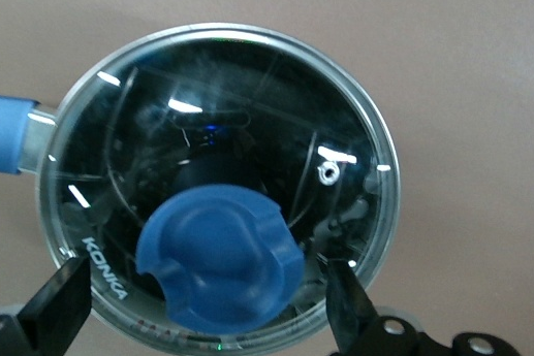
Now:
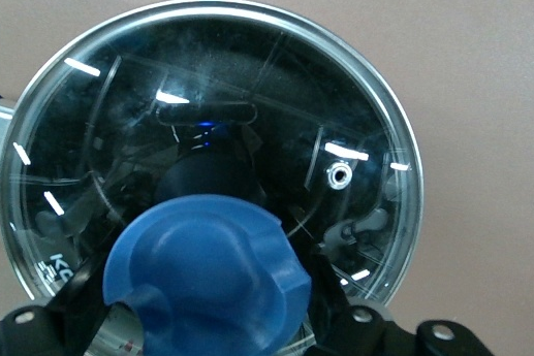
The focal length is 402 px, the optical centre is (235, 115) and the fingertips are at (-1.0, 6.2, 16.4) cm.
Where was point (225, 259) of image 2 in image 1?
[234, 238]
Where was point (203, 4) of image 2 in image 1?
[217, 29]
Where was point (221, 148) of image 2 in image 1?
[223, 147]
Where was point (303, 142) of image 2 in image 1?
[298, 145]
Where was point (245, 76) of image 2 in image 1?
[249, 88]
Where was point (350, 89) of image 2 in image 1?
[338, 100]
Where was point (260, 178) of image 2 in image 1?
[262, 175]
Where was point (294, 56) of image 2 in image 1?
[291, 71]
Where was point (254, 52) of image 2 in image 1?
[258, 68]
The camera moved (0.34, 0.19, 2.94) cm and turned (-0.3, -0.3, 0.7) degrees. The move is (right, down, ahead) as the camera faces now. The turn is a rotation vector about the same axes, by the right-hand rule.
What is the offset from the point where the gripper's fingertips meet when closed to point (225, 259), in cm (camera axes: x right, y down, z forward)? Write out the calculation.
Same point in image 1: (234, 238)
Lens distortion: small
With the camera's turn undone = (234, 238) rotated by (0.3, 0.3, -0.7) degrees = (238, 236)
Shift in y = 236 - 259 = -23 px
Pixels from centre = 236 - 115 = 121 px
Depth = (focal length × move down - pixels from centre × move ahead) / shift = (402 × 0.19 - 121 × 2.94) / (-23) = (76.38 - 355.74) / (-23) = -279.36 / (-23) = 12.1 cm
Right of the camera = (x - centre x) × depth / focal length = (225 - 235) × 12.1 / 402 = -0.3 cm
Down from the camera = (y - centre y) × depth / focal length = (259 - 115) × 12.1 / 402 = 4.3 cm
From the fingertips = (right, down, depth) - fingertips = (-0.3, 4.3, 12.1) - (-1.0, 6.2, 16.4) = (0.7, -1.9, -4.3) cm
If I closed now, would that point be between the fingertips? no
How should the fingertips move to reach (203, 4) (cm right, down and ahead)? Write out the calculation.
Same point in image 1: (217, 29)
Lens distortion: small
With the camera's turn undone = (217, 29) rotated by (0.3, 0.3, -0.7) degrees = (218, 27)
Shift in y = 27 - 4 = 23 px
Pixels from centre = 27 - 115 = -88 px
Depth = (focal length × move down - pixels from centre × move ahead) / shift = (402 × 0.19 - (-88) × 2.94) / 23 = (76.38 - (-258.72)) / 23 = 335.1 / 23 = 14.6 cm
Right of the camera = (x - centre x) × depth / focal length = (203 - 235) × 14.6 / 402 = -1.2 cm
Down from the camera = (y - centre y) × depth / focal length = (4 - 115) × 14.6 / 402 = -4.0 cm
From the fingertips = (right, down, depth) - fingertips = (-1.2, -4.0, 14.6) - (-1.0, 6.2, 16.4) = (-0.2, -10.2, -1.8) cm
If I closed now, would that point be between the fingertips? no
